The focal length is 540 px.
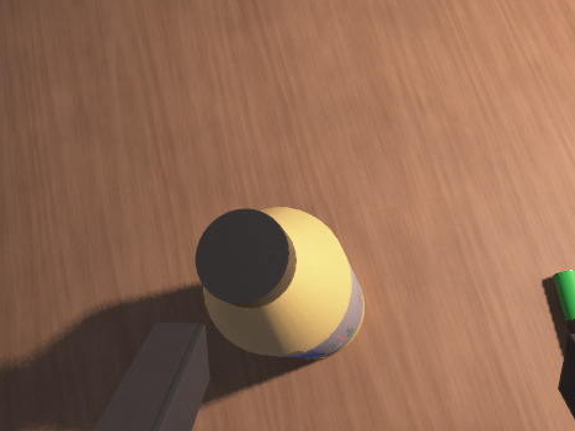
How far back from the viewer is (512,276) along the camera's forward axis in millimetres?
297

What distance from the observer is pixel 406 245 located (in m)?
0.313

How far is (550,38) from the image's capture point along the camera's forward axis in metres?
0.330

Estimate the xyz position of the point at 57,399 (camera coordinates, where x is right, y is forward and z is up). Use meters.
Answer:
(-0.135, 0.330, -0.108)

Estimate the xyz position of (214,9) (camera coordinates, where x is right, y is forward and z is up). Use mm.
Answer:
(-52, 385, 149)

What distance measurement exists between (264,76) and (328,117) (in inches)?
2.16

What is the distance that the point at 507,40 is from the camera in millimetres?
335

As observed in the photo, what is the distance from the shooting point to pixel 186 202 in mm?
348

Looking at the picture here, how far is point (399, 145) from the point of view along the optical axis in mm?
330

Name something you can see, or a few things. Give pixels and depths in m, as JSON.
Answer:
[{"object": "bottle", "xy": [265, 269], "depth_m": 0.166}]

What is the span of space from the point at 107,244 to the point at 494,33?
0.285 m

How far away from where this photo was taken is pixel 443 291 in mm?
302

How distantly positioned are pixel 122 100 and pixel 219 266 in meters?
0.249

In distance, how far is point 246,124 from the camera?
35.5cm
